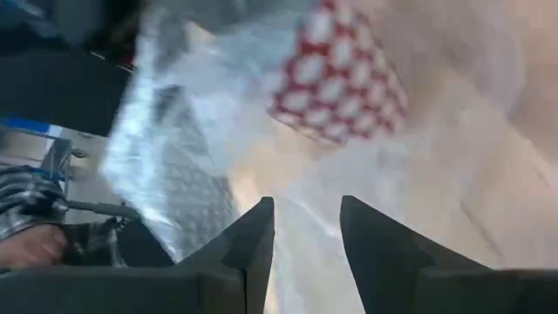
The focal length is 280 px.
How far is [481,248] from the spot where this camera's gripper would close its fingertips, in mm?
121

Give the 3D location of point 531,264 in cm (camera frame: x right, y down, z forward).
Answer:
(13.0, 5.5, 14.5)

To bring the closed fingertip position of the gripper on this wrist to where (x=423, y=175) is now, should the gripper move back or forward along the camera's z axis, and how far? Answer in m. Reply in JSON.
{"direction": "forward", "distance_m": 0.079}

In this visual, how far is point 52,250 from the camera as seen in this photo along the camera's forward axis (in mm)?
560

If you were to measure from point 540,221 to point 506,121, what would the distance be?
0.057 m

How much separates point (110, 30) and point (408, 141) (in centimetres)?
20.5

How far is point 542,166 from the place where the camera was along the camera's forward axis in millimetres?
150

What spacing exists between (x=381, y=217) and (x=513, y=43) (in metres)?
0.164

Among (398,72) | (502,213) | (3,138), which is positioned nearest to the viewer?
(502,213)

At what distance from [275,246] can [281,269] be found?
0.021 m

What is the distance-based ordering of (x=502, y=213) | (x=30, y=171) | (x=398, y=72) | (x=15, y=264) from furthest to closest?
(x=30, y=171), (x=15, y=264), (x=398, y=72), (x=502, y=213)

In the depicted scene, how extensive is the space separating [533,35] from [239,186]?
264mm

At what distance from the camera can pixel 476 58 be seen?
180mm

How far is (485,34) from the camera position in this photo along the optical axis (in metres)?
0.180

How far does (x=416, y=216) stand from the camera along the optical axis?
186 millimetres

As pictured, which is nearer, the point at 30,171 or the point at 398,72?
the point at 398,72

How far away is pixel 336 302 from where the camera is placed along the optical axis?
0.694ft

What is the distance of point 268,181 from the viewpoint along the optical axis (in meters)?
0.281

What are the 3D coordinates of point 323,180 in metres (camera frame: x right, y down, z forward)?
(0.036, 0.019, 0.240)

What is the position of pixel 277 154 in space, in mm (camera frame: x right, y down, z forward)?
(-3, -3, 280)

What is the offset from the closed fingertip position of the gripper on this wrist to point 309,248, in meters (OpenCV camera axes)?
(0.013, 0.057, 0.127)

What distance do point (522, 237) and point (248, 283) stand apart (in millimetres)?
165

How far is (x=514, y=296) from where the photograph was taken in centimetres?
3.7

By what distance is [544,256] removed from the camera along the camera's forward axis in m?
0.143

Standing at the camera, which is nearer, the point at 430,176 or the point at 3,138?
the point at 430,176

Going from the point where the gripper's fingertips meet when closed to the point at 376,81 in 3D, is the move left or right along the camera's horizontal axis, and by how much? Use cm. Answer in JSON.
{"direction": "right", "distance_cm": 4.6}

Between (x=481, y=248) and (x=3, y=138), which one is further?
(x=3, y=138)
